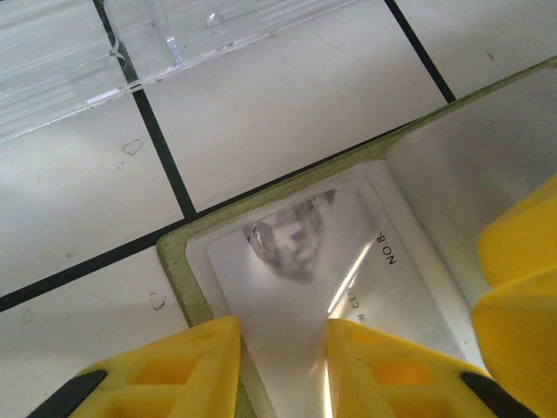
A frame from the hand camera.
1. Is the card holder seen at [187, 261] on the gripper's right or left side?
Left, I think.
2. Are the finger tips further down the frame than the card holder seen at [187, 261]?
Yes.
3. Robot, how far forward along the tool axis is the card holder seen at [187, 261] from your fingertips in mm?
That'd be 15 mm.
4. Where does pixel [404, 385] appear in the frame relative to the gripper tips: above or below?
Pixel [404, 385] appears below the gripper tips in the frame.
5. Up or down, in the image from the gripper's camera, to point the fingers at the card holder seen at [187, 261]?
Should be up.
